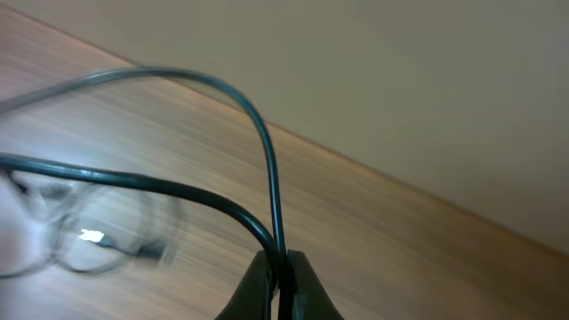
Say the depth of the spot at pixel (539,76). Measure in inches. Close to 12.0 inches.
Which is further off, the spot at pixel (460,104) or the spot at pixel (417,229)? I'd go with the spot at pixel (417,229).
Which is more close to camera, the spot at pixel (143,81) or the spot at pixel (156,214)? the spot at pixel (156,214)
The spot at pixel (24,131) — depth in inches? Looks like 17.4 inches.
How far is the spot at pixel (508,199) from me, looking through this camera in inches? 18.6 inches, roughly.
